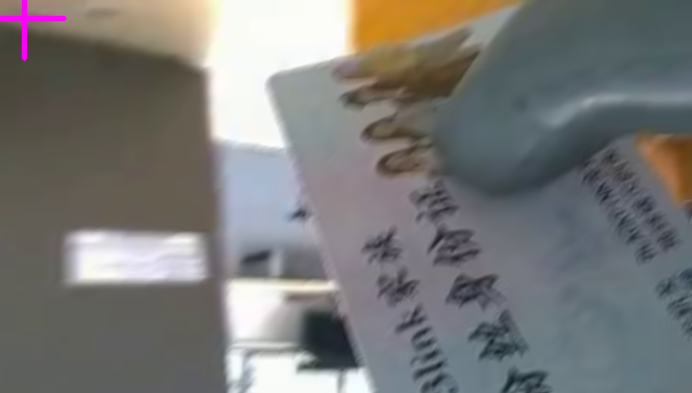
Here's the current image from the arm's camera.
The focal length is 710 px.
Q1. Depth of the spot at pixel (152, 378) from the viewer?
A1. 15.1 inches

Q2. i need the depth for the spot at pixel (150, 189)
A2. 17.2 inches

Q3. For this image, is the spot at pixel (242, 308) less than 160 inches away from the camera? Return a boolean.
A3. true

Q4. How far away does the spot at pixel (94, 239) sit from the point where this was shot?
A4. 16.1 inches

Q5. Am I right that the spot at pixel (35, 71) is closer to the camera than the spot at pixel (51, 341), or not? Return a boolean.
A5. false

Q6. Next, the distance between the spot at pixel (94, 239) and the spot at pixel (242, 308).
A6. 99.6 inches

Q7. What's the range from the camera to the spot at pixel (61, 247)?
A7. 15.8 inches

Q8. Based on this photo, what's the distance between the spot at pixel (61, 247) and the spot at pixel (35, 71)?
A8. 4.2 inches

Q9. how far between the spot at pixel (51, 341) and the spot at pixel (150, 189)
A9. 4.0 inches

